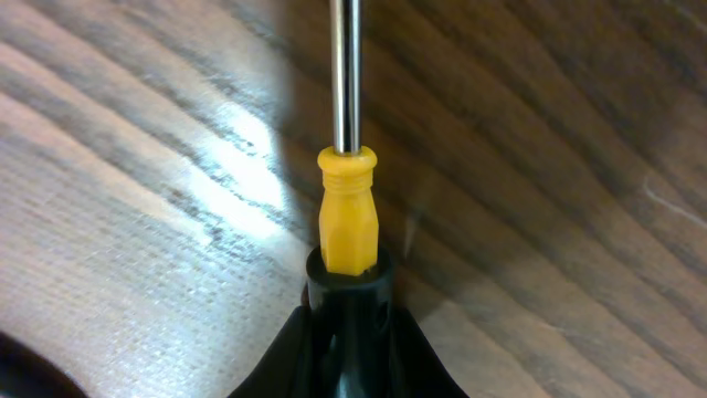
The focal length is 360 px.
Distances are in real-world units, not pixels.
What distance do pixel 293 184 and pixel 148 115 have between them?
0.106 feet

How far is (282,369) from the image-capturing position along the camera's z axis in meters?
0.06

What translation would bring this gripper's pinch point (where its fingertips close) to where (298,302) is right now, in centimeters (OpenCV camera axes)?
(-1.5, -0.6, 0.2)

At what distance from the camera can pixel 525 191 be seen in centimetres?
7.6

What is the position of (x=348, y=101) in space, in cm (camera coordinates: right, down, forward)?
(-0.1, -1.8, 6.5)

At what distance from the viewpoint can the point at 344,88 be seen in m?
0.06

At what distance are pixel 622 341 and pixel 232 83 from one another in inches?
4.61

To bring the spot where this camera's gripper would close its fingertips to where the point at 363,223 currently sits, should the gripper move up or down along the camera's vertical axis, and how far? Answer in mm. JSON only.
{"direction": "up", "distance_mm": 29}

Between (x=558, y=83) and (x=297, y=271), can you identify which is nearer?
(x=558, y=83)

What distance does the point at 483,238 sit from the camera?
83mm

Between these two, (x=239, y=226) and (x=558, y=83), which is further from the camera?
(x=239, y=226)

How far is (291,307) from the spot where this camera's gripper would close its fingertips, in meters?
0.02

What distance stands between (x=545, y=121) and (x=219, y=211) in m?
0.07

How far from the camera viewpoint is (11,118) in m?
0.07

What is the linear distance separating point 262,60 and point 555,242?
2.91 inches

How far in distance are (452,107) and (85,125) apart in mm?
76

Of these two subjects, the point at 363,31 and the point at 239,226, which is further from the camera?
the point at 239,226

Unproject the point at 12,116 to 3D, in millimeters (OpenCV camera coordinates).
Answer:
(-73, -18, 75)

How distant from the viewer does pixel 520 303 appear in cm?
9.2

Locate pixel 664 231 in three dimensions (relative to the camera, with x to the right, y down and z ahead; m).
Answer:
(0.068, 0.007, 0.078)

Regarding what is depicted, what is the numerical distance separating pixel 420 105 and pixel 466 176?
1.8 cm

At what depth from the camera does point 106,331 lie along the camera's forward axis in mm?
109

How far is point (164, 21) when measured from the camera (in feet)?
0.21

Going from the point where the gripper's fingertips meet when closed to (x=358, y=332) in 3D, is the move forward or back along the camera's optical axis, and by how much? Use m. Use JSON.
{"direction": "back", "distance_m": 0.020}

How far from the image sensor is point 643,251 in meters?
0.08
